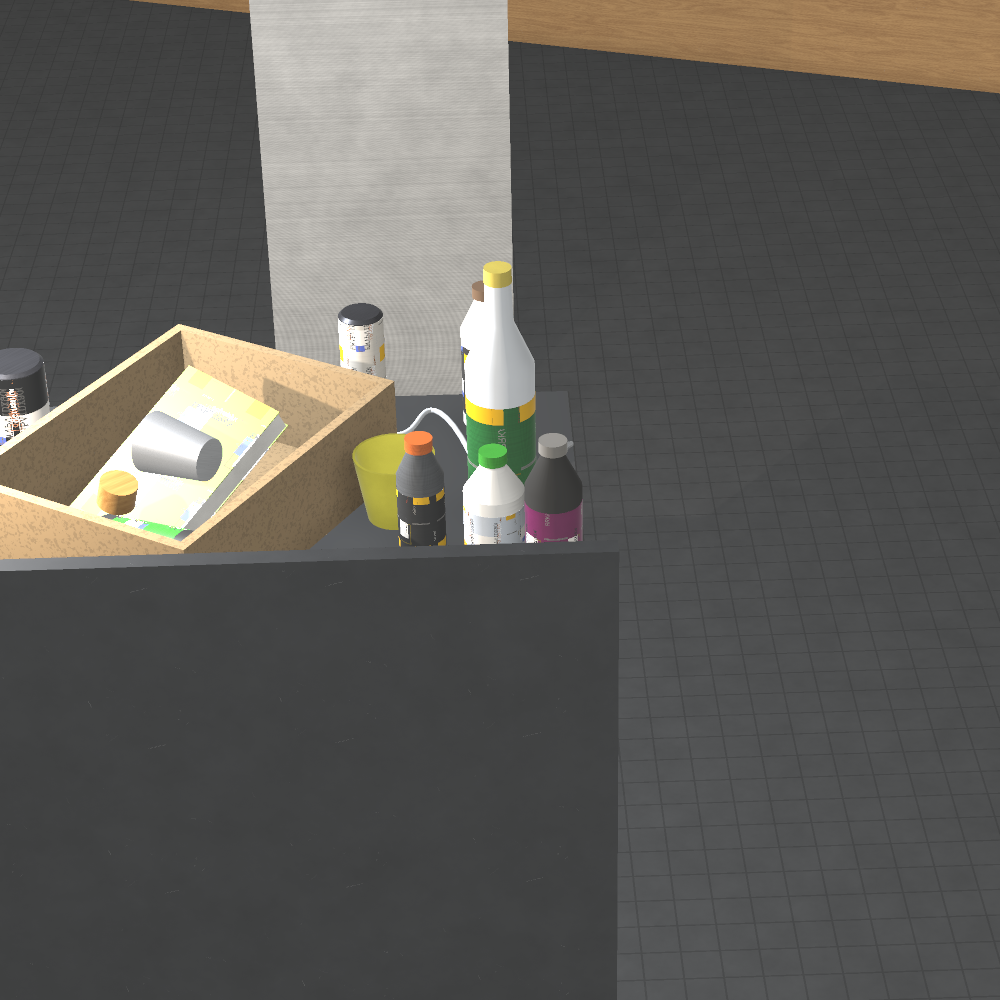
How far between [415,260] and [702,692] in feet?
3.458

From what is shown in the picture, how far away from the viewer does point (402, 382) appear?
14.606 ft

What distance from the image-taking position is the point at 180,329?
2909mm

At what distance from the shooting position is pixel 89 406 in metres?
2.787

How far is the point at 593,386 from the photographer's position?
4491 mm

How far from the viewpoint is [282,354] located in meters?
2.850

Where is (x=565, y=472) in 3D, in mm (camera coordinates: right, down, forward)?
(68, -28, 2562)

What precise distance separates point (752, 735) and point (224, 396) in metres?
1.167

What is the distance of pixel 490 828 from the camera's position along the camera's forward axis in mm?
2412

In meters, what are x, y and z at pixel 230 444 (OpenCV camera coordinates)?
(-0.295, -0.061, 2.710)

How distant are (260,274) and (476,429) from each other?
2.291 m

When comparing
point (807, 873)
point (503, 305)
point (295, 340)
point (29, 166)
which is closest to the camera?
point (503, 305)

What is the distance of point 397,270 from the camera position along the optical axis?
4.335 meters

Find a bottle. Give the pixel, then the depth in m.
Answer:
[420,494], 2.636 m

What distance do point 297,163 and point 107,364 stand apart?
0.626 meters

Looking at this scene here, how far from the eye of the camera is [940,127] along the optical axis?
546.4 centimetres

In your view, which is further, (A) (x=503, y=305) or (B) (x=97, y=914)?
(A) (x=503, y=305)

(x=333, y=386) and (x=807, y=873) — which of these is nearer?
(x=333, y=386)
